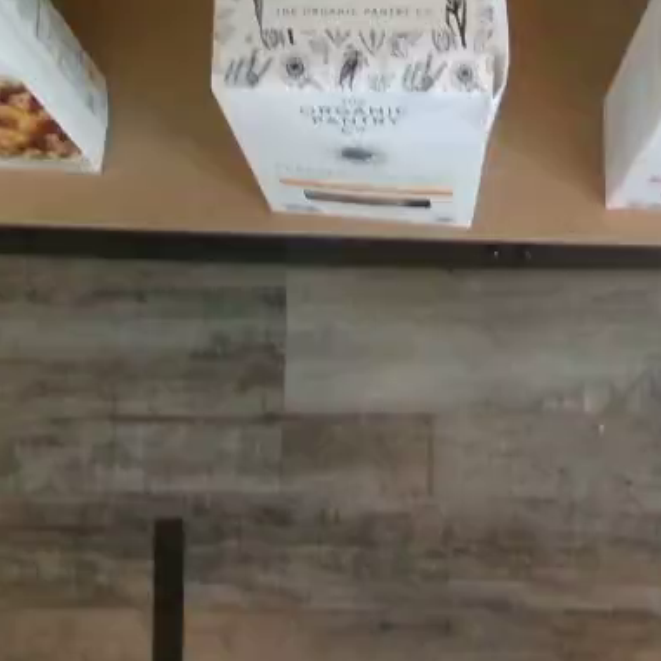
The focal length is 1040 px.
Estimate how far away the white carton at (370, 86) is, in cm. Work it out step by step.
True size ≈ 12.2 cm
Opposite edges: (213, 78), (502, 93)
Size in the image = √((502 - 213)² + (93 - 78)²) = 289 px
Distance = focal length × true size / size in the image = 1040 × 12.2 / 289 = 43.9 cm
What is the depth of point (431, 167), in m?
0.52
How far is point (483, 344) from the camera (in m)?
0.69
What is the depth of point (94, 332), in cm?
68.9
